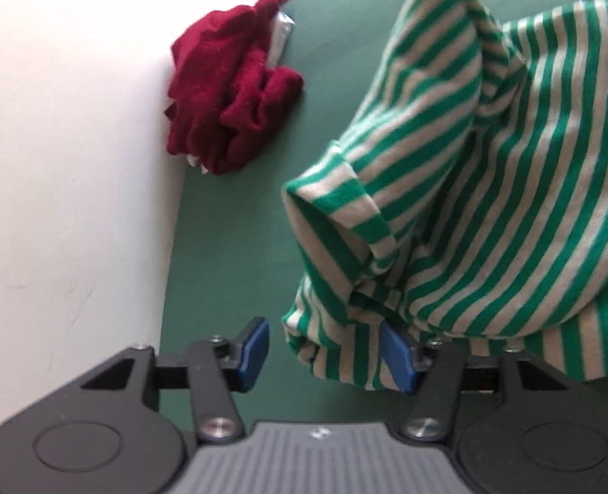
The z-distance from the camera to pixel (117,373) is 8.0 cm.
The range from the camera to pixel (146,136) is 49.0 cm.
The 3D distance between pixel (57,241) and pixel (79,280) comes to 6.0 cm.
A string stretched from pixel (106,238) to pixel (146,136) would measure 17.6 cm.
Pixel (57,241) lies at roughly 37.2 cm from the camera.
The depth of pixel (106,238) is 42.4 cm.
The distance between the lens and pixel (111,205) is 43.7 cm.
